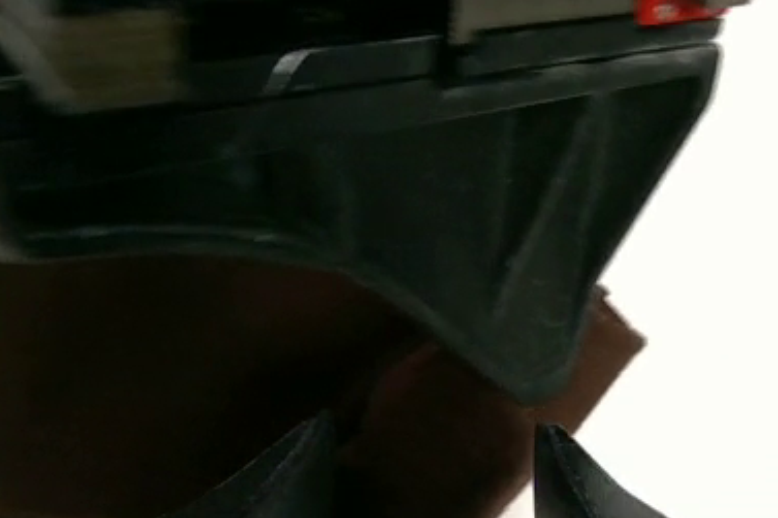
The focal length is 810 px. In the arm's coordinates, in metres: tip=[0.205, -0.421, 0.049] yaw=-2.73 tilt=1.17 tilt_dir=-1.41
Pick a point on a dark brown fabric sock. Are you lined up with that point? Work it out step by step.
Dark brown fabric sock: pixel (52, 401)
Where the gripper would land, going straight down: (369, 451)
Gap right in the picture: about -0.063 m
Gap up in the picture: about 0.006 m
Picture right, in the arm's axes = (cos(yaw), sin(yaw)) = (cos(-2.73), sin(-2.73)) = (-0.916, -0.400)
Picture up, in the arm's axes = (-sin(yaw), cos(yaw)) = (0.400, -0.916)
Move = gap right * picture right + gap up * picture up = -0.063 * (-0.916, -0.400) + 0.006 * (0.400, -0.916) = (0.060, 0.020) m
Goal = tip + move = (0.205, -0.421) + (0.060, 0.020) = (0.265, -0.401) m
Distance to move = sqrt(0.060^2 + 0.020^2) = 0.063 m
Lined up (within 0.02 m)? 0.063 >= 0.02, so no
